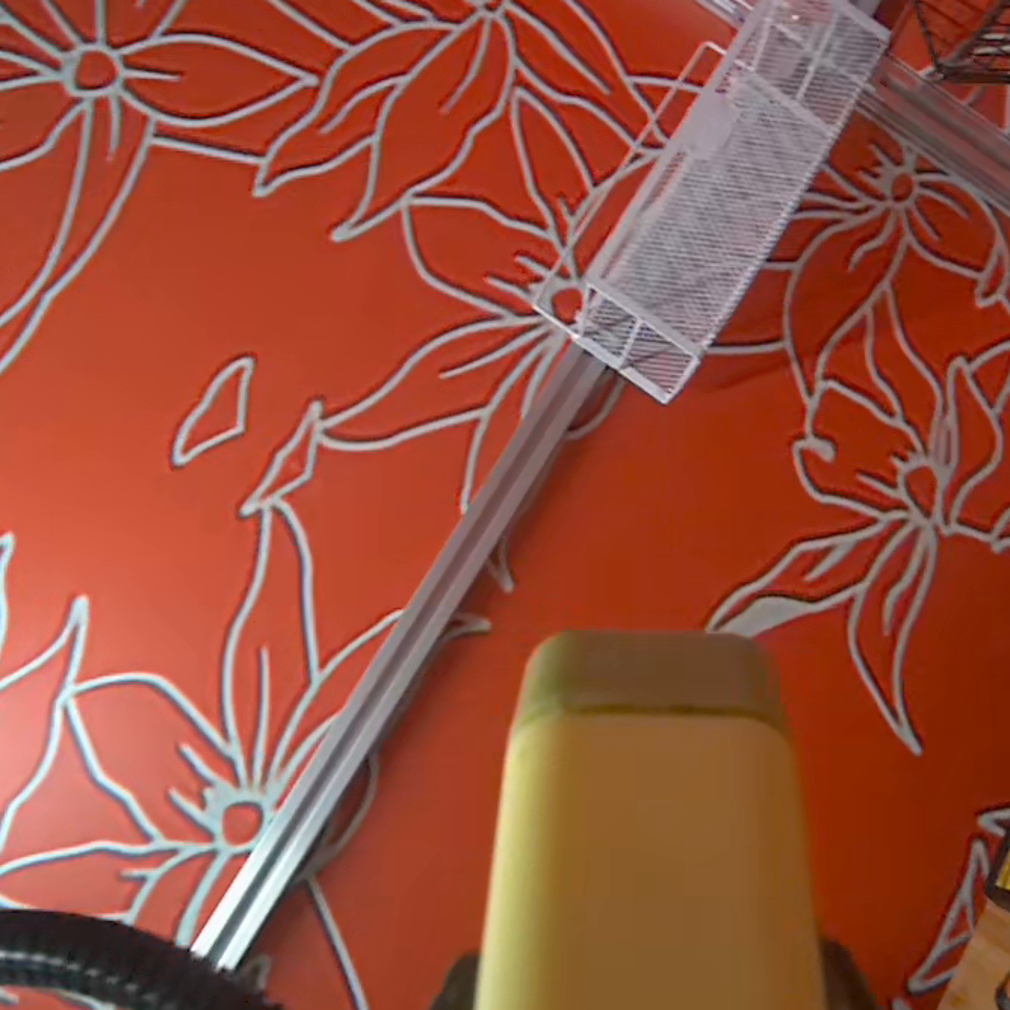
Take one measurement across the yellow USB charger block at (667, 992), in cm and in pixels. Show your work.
Actual size ~ 2.5 cm
Opposite edges: (477, 991), (823, 993)
Size in pixels = sqrt((823 - 477)**2 + (993 - 991)**2) = 346 px
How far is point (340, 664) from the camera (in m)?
0.713
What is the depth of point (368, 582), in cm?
72.3
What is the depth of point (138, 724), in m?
0.689
